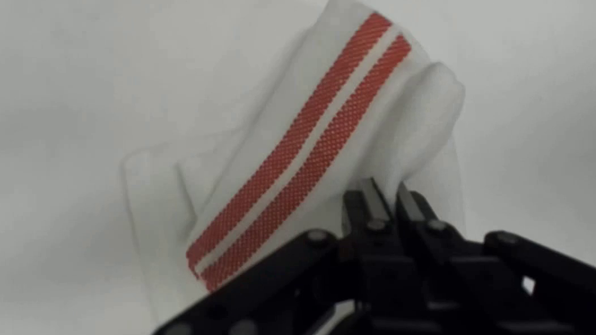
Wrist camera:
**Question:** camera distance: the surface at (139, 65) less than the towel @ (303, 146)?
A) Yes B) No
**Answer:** B)

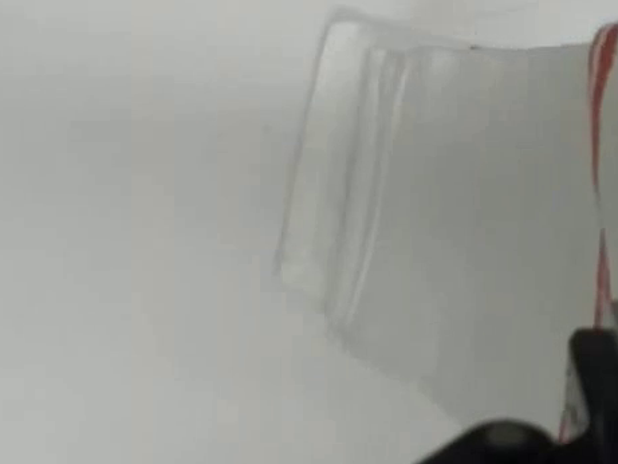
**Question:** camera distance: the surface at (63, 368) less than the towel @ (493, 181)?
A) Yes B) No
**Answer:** B)

